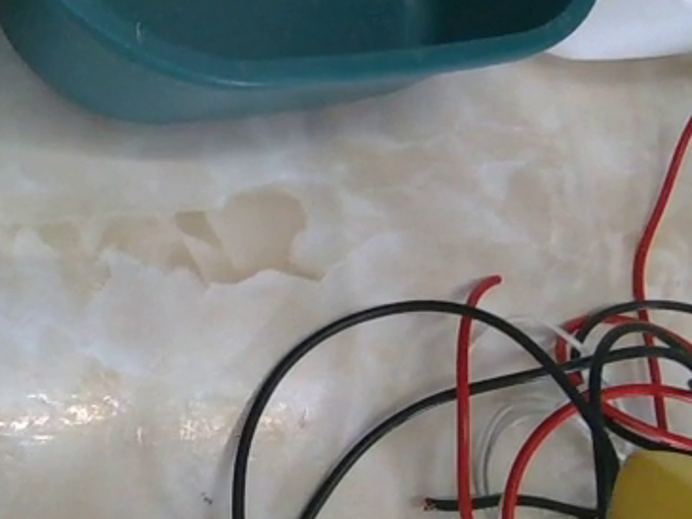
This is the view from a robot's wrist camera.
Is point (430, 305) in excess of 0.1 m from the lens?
Yes.
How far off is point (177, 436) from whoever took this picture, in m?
0.188
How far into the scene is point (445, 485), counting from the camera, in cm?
22.8
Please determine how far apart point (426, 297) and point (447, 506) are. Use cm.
6.0
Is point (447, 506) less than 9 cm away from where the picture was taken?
No.
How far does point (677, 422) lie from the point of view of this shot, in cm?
28.3
